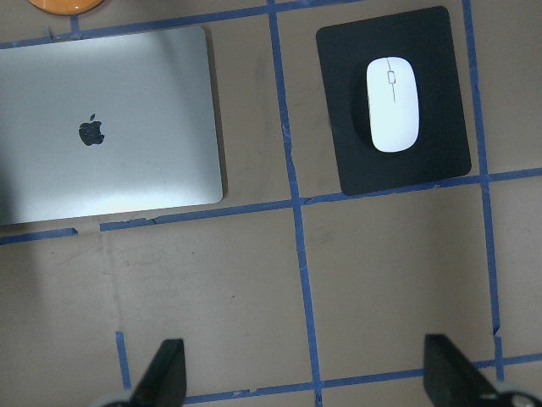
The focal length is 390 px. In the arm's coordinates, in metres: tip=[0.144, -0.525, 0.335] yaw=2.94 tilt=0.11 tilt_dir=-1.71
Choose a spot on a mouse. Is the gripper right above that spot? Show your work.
Mouse: pixel (392, 92)
Spot straight below the gripper: (285, 248)
Error right in the picture ≈ 0.130 m
Error up in the picture ≈ 0.184 m
Picture right, in the arm's axes = (cos(yaw), sin(yaw)) = (cos(2.94), sin(2.94)) = (-0.980, 0.200)
Picture up, in the arm's axes = (-sin(yaw), cos(yaw)) = (-0.200, -0.980)
Move = error right × picture right + error up × picture up = 0.130 × (-0.980, 0.200) + 0.184 × (-0.200, -0.980) = (-0.164, -0.154) m
Target = tip + move = (0.144, -0.525) + (-0.164, -0.154) = (-0.020, -0.679) m
Distance to move = √((-0.164)² + (-0.154)²) = 0.225 m
Lined up (within 0.02 m)? 0.225 ≥ 0.02, so no
